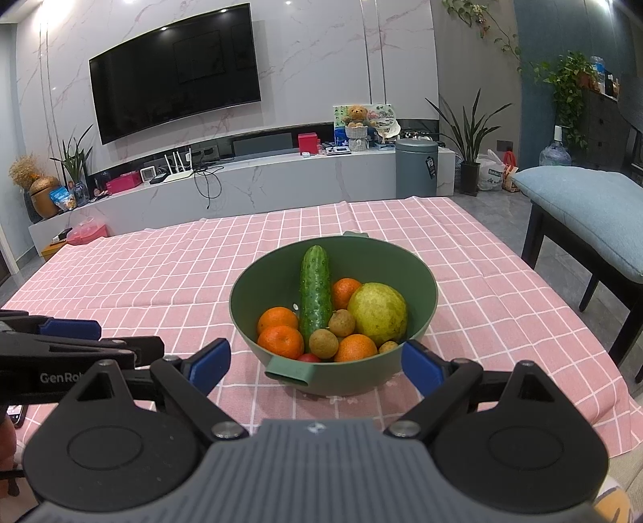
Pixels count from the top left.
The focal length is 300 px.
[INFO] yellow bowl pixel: not in this picture
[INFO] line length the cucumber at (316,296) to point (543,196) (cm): 54.5
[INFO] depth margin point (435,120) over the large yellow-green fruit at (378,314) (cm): 153.7
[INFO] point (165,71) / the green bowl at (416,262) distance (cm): 200.3
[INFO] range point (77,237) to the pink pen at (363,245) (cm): pink pen not found
